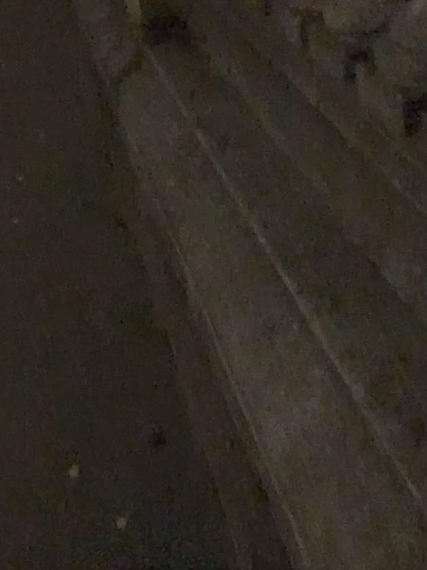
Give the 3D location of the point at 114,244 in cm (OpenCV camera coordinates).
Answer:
(-26, -11, 284)

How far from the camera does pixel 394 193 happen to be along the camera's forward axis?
145 centimetres

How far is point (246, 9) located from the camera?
2.26 m

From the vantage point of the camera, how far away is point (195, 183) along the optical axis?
2.09 m

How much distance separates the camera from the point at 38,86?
3918mm

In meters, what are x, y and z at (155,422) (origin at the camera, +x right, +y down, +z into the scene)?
(-0.12, 0.28, 2.18)

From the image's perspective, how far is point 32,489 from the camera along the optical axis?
6.71 ft

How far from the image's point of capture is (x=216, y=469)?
1901 mm

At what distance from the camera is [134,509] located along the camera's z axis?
1.97m

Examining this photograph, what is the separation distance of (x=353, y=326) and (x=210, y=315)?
1.32 feet

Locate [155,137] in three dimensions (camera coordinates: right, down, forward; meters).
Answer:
(-0.13, -0.34, 2.45)

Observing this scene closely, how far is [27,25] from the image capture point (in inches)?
180

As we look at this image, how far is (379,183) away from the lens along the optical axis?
1.50m
